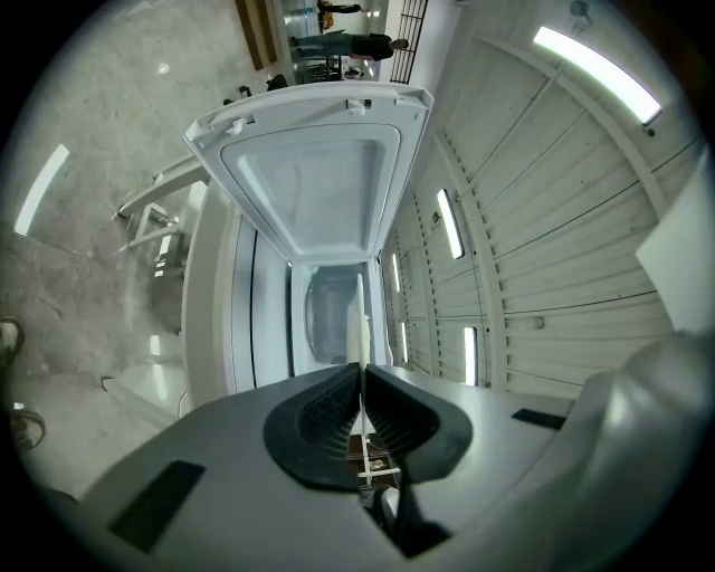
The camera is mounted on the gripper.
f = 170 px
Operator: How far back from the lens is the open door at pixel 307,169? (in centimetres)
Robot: 16.7
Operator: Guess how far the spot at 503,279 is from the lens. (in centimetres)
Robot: 169.7
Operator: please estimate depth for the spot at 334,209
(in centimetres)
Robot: 24.4
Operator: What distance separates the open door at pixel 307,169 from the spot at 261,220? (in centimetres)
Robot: 12.2
